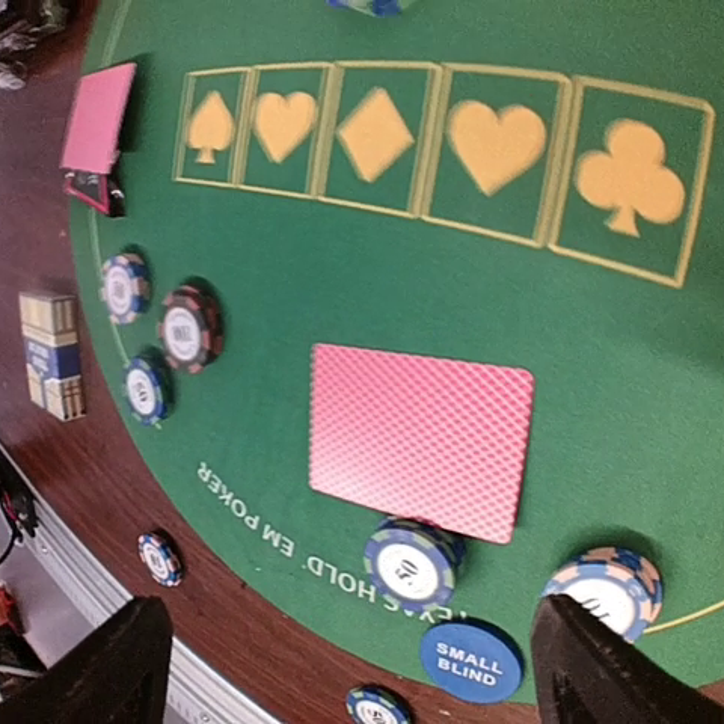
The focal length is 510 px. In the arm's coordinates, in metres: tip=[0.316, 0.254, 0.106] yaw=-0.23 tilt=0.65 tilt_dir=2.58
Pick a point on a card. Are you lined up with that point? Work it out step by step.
Card: pixel (415, 436)
Going straight down, the gripper lands at: (510, 466)
Error right in the image ~ -0.038 m
Error up in the image ~ 0.004 m
Image right, in the arm's axes = (cos(yaw), sin(yaw)) = (cos(-0.23), sin(-0.23)) = (0.974, -0.228)
Image up, in the arm's axes = (-sin(yaw), cos(yaw)) = (0.228, 0.974)
Move = error right * image right + error up * image up = -0.038 * (0.974, -0.228) + 0.004 * (0.228, 0.974) = (-0.036, 0.013) m
Target = tip + move = (0.316, 0.254) + (-0.036, 0.013) = (0.280, 0.267) m
Distance to move = sqrt((-0.036)**2 + 0.013**2) = 0.038 m
Lined up (within 0.02 m)? 0.038 >= 0.02, so no
